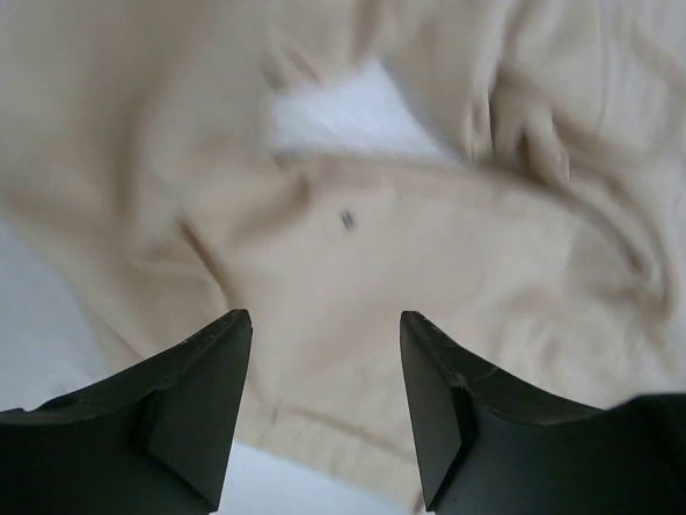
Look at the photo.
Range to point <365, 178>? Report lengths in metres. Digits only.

0.269

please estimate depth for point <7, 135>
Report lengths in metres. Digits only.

0.208

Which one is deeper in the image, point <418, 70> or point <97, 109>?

point <418, 70>

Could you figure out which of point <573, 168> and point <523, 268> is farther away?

point <523, 268>

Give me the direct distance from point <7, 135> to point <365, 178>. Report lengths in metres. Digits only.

0.177

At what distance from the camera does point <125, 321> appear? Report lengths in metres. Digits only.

0.243

